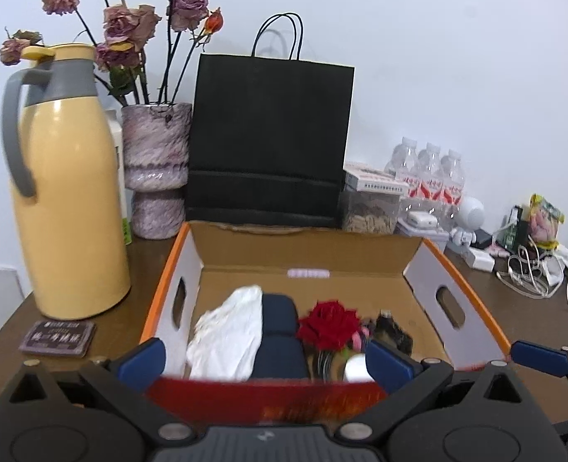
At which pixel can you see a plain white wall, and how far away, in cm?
[432,73], 55.1 cm

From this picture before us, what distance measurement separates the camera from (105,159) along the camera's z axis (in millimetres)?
286

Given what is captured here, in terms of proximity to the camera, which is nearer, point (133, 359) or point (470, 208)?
point (133, 359)

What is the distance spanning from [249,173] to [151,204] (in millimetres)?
176

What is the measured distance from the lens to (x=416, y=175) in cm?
59.9

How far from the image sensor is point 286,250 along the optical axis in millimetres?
396

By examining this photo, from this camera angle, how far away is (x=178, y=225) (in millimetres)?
532

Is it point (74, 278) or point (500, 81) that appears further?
point (500, 81)

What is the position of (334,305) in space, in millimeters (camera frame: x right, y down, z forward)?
(48, 68, 280)

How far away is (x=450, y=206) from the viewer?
61.2 centimetres

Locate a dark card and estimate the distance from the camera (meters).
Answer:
[58,337], 0.253 meters

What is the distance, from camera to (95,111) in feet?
0.880

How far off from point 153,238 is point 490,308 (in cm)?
60.0

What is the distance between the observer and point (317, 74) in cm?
44.3

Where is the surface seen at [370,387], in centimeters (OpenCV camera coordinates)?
(6.3, 10.8, 19.1)

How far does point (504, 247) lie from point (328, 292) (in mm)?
624

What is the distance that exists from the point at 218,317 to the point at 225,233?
125 millimetres

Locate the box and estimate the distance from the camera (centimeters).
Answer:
[424, 255], 39.6 centimeters

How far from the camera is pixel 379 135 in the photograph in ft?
1.967

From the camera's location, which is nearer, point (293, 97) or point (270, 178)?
point (293, 97)
